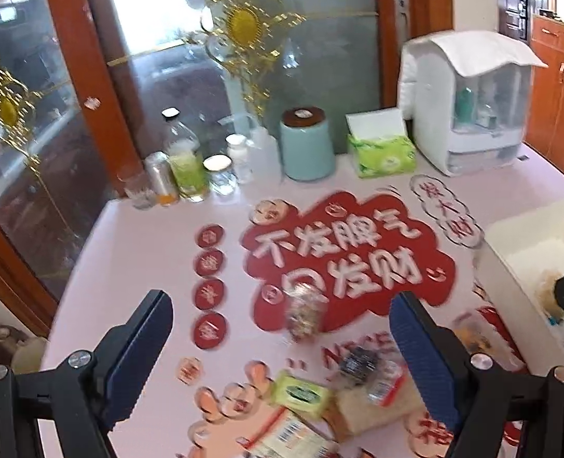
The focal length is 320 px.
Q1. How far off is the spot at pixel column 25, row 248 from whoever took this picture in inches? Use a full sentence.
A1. The distance between the lens and the spot at pixel column 25, row 248 is 33.3 inches.

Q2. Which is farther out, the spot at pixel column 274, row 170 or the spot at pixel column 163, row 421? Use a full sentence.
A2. Between the spot at pixel column 163, row 421 and the spot at pixel column 274, row 170, the one that lies farther from the camera is the spot at pixel column 274, row 170.

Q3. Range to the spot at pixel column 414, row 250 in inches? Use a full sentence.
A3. By my estimate, the spot at pixel column 414, row 250 is 19.0 inches from the camera.

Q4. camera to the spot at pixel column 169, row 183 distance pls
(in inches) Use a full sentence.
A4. From the lens, the spot at pixel column 169, row 183 is about 25.2 inches away.

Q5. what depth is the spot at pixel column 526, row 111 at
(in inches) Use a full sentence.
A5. Measured from the camera, the spot at pixel column 526, row 111 is 20.3 inches away.

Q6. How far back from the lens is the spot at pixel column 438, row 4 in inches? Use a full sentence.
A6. In camera coordinates, the spot at pixel column 438, row 4 has a depth of 20.1 inches.

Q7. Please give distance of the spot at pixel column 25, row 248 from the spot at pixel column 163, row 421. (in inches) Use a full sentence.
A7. The Euclidean distance from the spot at pixel column 25, row 248 to the spot at pixel column 163, row 421 measures 36.3 inches.

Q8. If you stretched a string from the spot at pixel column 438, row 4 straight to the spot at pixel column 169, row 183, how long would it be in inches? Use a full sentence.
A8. The real-world distance between the spot at pixel column 438, row 4 and the spot at pixel column 169, row 183 is approximately 28.3 inches.

